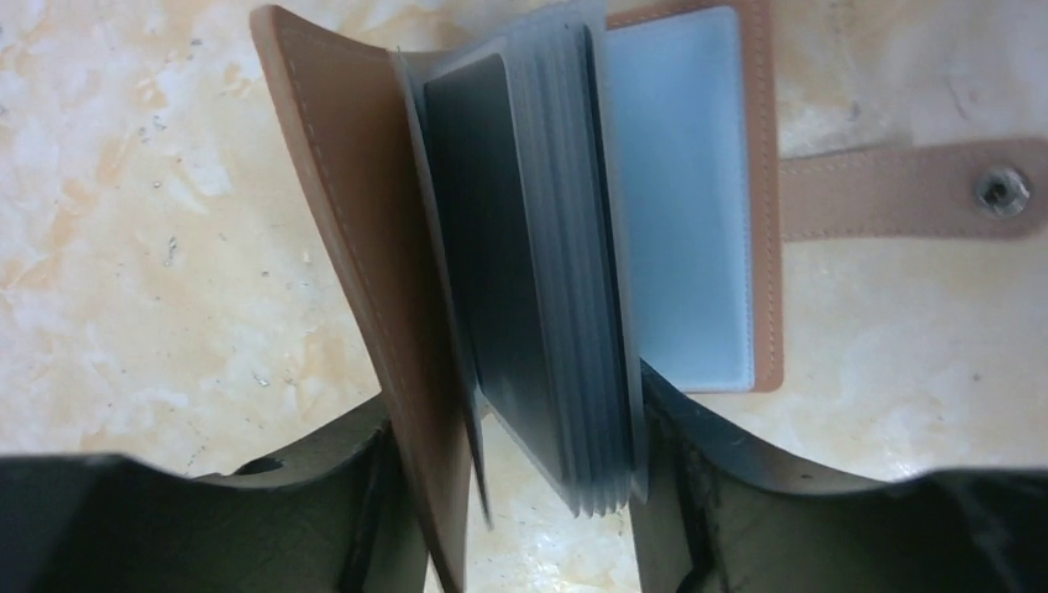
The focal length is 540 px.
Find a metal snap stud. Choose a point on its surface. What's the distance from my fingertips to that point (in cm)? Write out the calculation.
Where the fingertips would meet: pixel (532, 366), depth ~ 14.9 cm
Metal snap stud: pixel (1002, 190), depth ~ 12.9 cm
Forward = object depth - fingertip depth = 12.9 - 14.9 = -2.0 cm
Right of the fingertips ~ 11.5 cm
Down from the fingertips ~ -4.5 cm
Straight-line distance = sqrt(forward**2 + right**2 + down**2) = sqrt((-2.0)**2 + 11.5**2 + (-4.5)**2) = 12.5 cm
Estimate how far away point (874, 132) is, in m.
0.130
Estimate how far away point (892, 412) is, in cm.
15.1
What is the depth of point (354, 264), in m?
0.075
